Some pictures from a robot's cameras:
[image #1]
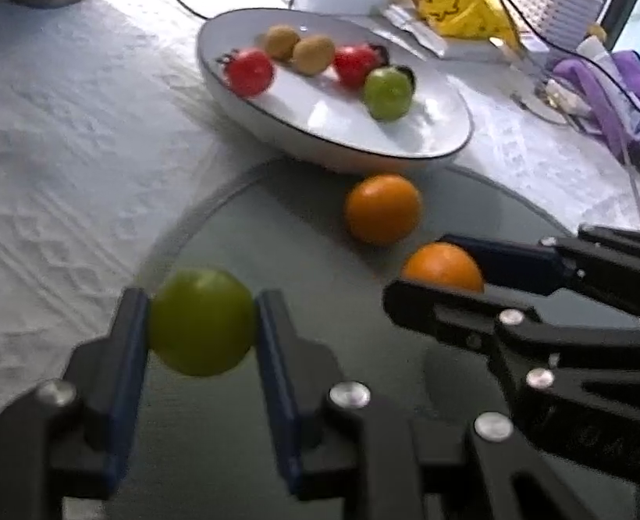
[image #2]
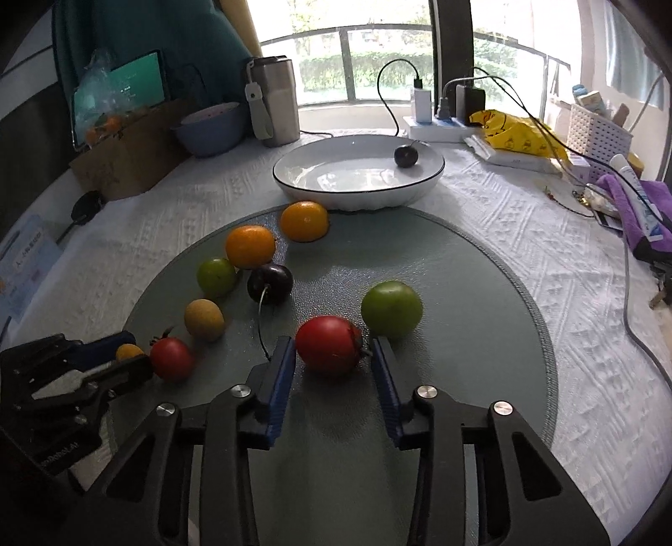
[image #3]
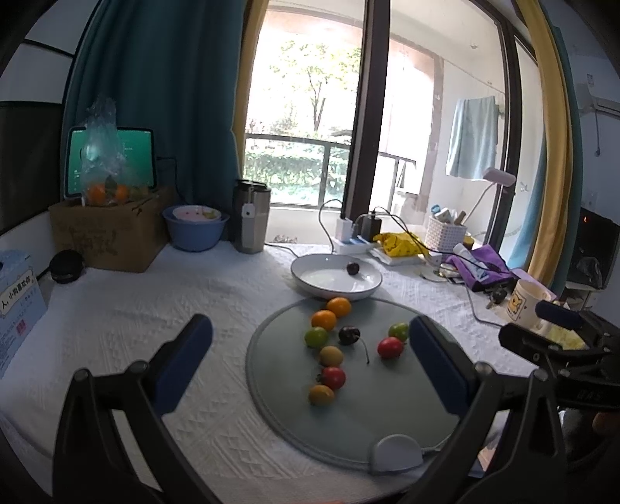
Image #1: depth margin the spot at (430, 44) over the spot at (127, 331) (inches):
12.3
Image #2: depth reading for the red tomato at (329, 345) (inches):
4.5
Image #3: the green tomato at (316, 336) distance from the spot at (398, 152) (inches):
93.5
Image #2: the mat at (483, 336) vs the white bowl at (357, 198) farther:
white bowl
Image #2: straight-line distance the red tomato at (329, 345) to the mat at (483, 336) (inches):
3.6
